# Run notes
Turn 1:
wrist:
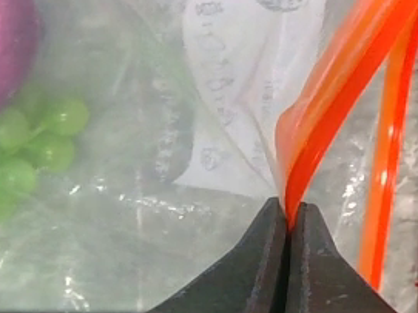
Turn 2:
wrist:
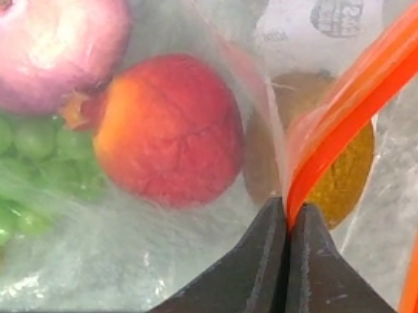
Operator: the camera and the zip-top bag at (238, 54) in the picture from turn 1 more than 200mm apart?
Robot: Yes.
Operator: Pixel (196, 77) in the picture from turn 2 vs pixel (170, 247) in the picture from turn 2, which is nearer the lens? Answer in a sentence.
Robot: Of pixel (196, 77) in the picture from turn 2 and pixel (170, 247) in the picture from turn 2, nearest the camera position is pixel (196, 77) in the picture from turn 2.
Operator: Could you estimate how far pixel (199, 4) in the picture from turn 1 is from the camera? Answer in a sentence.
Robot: In camera coordinates, pixel (199, 4) in the picture from turn 1 has a depth of 318mm.
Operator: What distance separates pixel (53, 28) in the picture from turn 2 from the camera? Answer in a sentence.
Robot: Measured from the camera, pixel (53, 28) in the picture from turn 2 is 253mm away.
